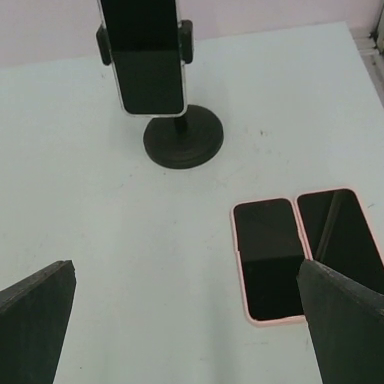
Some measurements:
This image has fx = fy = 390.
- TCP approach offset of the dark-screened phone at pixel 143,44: 293 millimetres
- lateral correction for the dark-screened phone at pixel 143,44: 42 millimetres left
